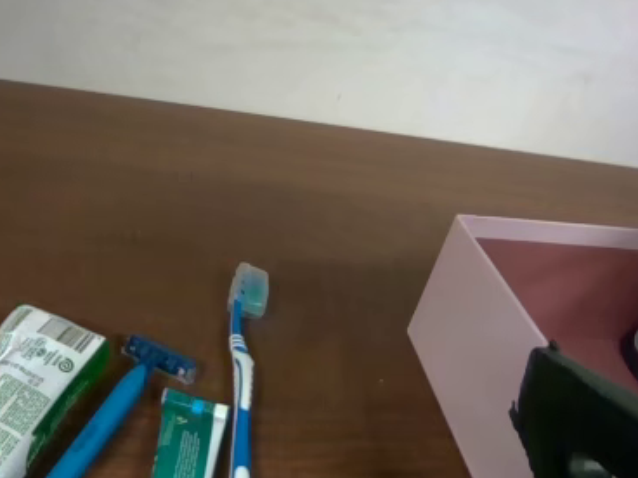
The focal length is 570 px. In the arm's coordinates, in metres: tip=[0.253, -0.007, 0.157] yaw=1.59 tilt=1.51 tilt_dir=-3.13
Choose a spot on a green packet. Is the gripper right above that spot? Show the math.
Green packet: pixel (37, 369)
Spot straight below the gripper: below the picture
Gap right in the picture ≈ -0.076 m
Gap up in the picture ≈ 0.112 m
Picture right, in the arm's axes = (cos(yaw), sin(yaw)) = (cos(1.59), sin(1.59)) = (-0.019, 1.000)
Picture up, in the arm's axes = (-sin(yaw), cos(yaw)) = (-1.000, -0.019)
Move = gap right * picture right + gap up * picture up = -0.076 * (-0.019, 1.000) + 0.112 * (-1.000, -0.019) = (-0.111, -0.078) m
New position = tip + move = (0.253, -0.007) + (-0.111, -0.078) = (0.142, -0.085) m
Length of the move = sqrt((-0.111)^2 + (-0.078)^2) = 0.136 m
Lined up (within 0.02 m)? 0.136 >= 0.02, so no
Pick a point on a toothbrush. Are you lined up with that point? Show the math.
Toothbrush: pixel (248, 291)
Spot straight below the gripper: below the picture
Gap right in the picture ≈ 0.024 m
Gap up in the picture ≈ 0.207 m
Picture right, in the arm's axes = (cos(yaw), sin(yaw)) = (cos(1.59), sin(1.59)) = (-0.019, 1.000)
Picture up, in the arm's axes = (-sin(yaw), cos(yaw)) = (-1.000, -0.019)
Move = gap right * picture right + gap up * picture up = 0.024 * (-0.019, 1.000) + 0.207 * (-1.000, -0.019) = (-0.207, 0.020) m
New position = tip + move = (0.253, -0.007) + (-0.207, 0.020) = (0.046, 0.013) m
Length of the move = sqrt((-0.207)^2 + 0.020^2) = 0.208 m
Lined up (within 0.02 m)? 0.208 >= 0.02, so no
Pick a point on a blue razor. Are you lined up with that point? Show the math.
Blue razor: pixel (153, 355)
Spot straight below the gripper: below the picture
Gap right in the picture ≈ -0.027 m
Gap up in the picture ≈ 0.149 m
Picture right, in the arm's axes = (cos(yaw), sin(yaw)) = (cos(1.59), sin(1.59)) = (-0.019, 1.000)
Picture up, in the arm's axes = (-sin(yaw), cos(yaw)) = (-1.000, -0.019)
Move = gap right * picture right + gap up * picture up = -0.027 * (-0.019, 1.000) + 0.149 * (-1.000, -0.019) = (-0.148, -0.030) m
New position = tip + move = (0.253, -0.007) + (-0.148, -0.030) = (0.105, -0.037) m
Length of the move = sqrt((-0.148)^2 + (-0.030)^2) = 0.151 m
Lined up (within 0.02 m)? 0.151 >= 0.02, so no
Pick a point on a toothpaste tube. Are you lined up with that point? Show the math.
Toothpaste tube: pixel (195, 418)
Spot straight below the gripper: below the picture
Gap right in the picture ≈ -0.001 m
Gap up in the picture ≈ 0.113 m
Picture right, in the arm's axes = (cos(yaw), sin(yaw)) = (cos(1.59), sin(1.59)) = (-0.019, 1.000)
Picture up, in the arm's axes = (-sin(yaw), cos(yaw)) = (-1.000, -0.019)
Move = gap right * picture right + gap up * picture up = -0.001 * (-0.019, 1.000) + 0.113 * (-1.000, -0.019) = (-0.113, -0.003) m
New position = tip + move = (0.253, -0.007) + (-0.113, -0.003) = (0.140, -0.010) m
Length of the move = sqrt((-0.113)^2 + (-0.003)^2) = 0.113 m
Lined up (within 0.02 m)? 0.113 >= 0.02, so no
